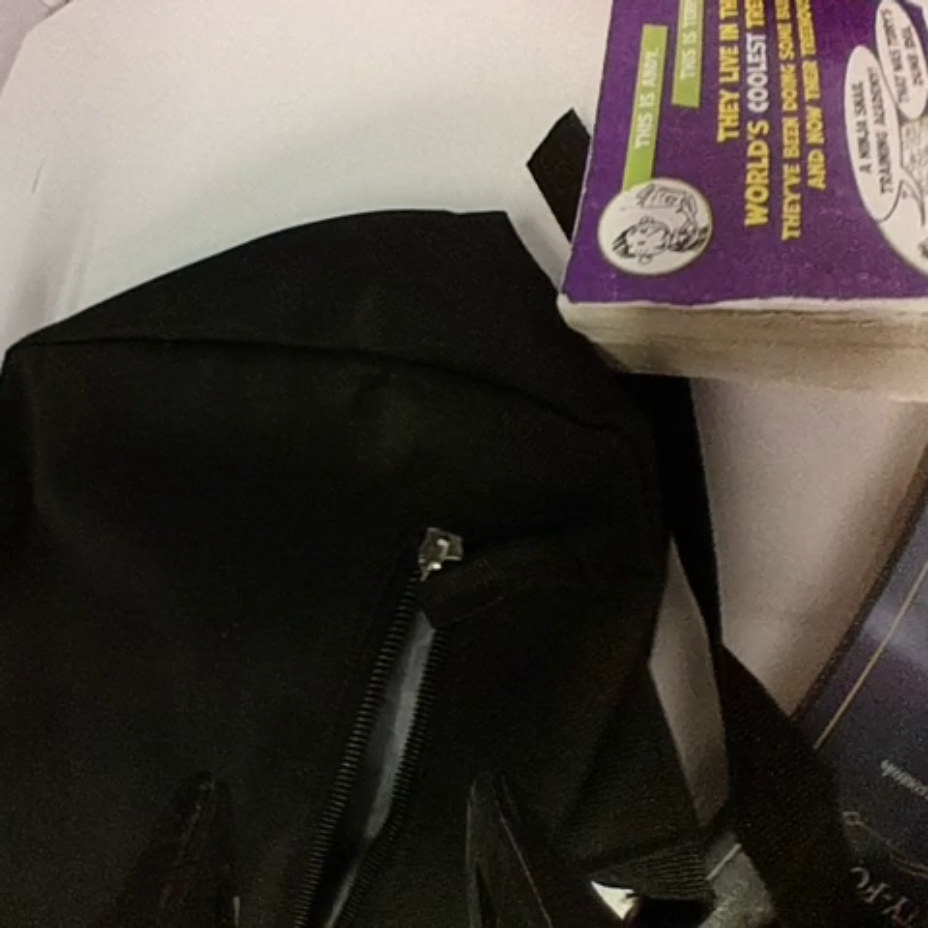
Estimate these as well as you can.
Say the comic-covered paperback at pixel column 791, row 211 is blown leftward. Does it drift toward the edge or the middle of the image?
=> the middle
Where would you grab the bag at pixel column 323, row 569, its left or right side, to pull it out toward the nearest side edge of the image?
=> left
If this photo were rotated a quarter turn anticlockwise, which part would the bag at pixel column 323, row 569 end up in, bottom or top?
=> bottom
